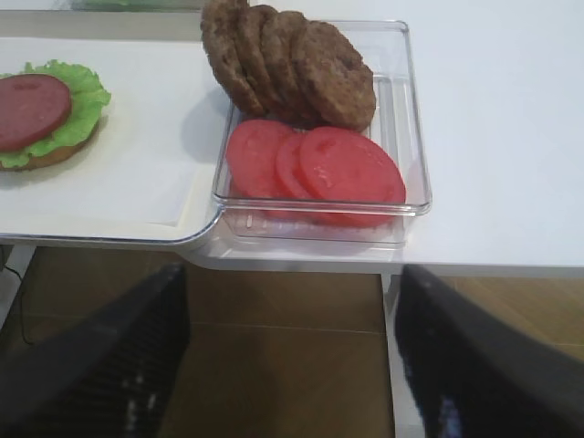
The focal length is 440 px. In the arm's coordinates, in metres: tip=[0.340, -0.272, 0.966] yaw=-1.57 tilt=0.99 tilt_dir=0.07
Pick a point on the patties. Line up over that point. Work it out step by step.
Patties: at (288, 66)
Where the gripper would land: (319, 406)
Error right in the picture ≈ -0.011 m
Error up in the picture ≈ 0.213 m
Picture right, in the arm's axes = (cos(yaw), sin(yaw)) = (cos(-1.57), sin(-1.57)) = (0.001, -1.000)
Picture up, in the arm's axes = (-sin(yaw), cos(yaw)) = (1.000, 0.001)
Move = error right * picture right + error up * picture up = -0.011 * (0.001, -1.000) + 0.213 * (1.000, 0.001) = (0.213, 0.011) m
Goal = tip + move = (0.340, -0.272) + (0.213, 0.011) = (0.553, -0.261) m
Length of the move = sqrt(0.213^2 + 0.011^2) = 0.213 m
Lined up before the move (within 0.02 m)? 0.213 >= 0.02, so no
